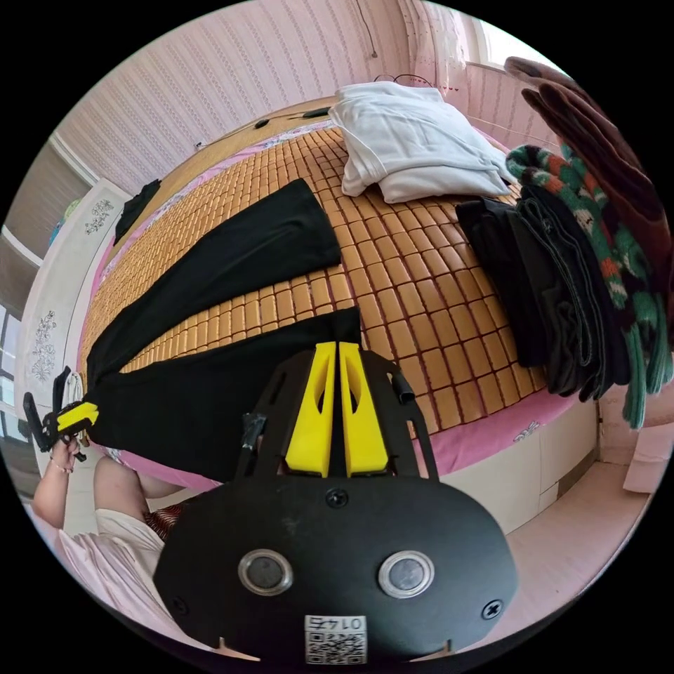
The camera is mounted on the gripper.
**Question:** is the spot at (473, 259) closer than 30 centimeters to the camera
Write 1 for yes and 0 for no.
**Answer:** 1

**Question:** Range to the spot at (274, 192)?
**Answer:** 30.9 centimeters

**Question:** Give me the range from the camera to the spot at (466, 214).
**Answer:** 19.4 centimeters

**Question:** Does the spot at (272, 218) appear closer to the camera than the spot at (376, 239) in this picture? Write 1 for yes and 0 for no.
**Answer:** 0

